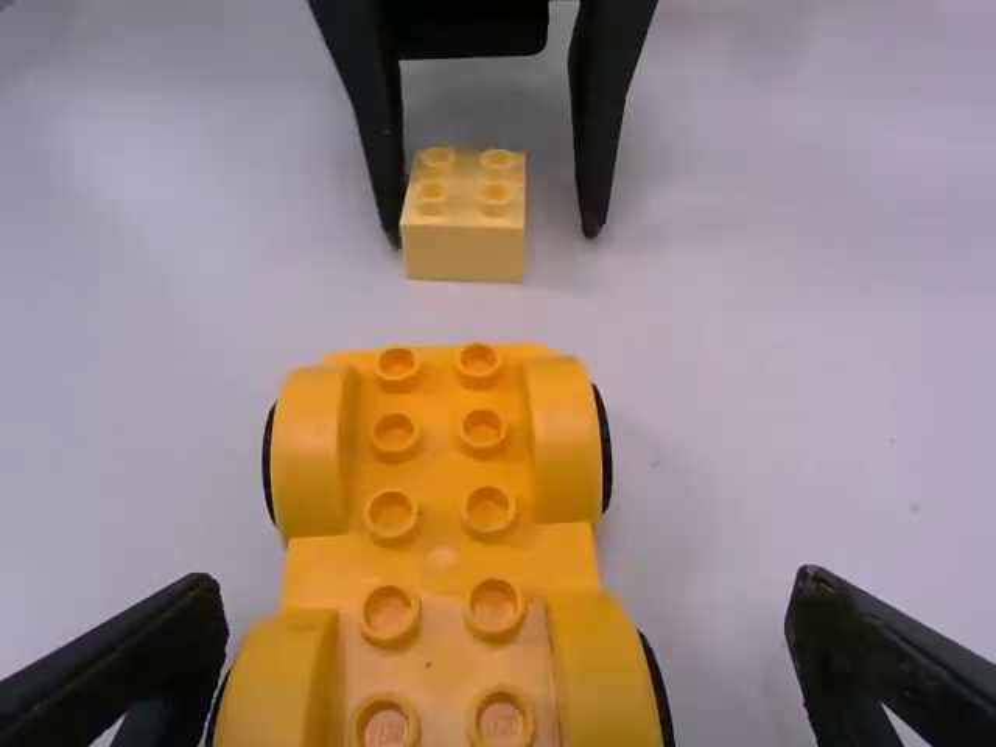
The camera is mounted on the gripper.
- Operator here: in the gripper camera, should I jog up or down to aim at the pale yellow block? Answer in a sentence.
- To face the pale yellow block head-on, the arm should shift in its camera frame up.
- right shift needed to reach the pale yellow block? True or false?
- false
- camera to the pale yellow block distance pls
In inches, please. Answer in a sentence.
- The pale yellow block appears at a camera distance of 6.4 inches.
